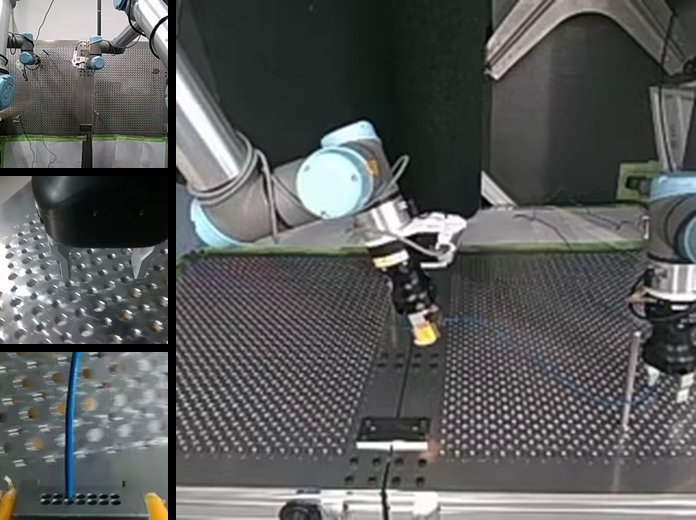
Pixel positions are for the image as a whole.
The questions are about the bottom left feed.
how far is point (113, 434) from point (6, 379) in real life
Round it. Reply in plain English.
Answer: Close to 0.08 meters.
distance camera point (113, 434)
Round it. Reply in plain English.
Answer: Point (113, 434) sits about 0.25 meters away.
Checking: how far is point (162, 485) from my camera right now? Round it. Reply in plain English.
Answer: Estimated at 0.25 meters.
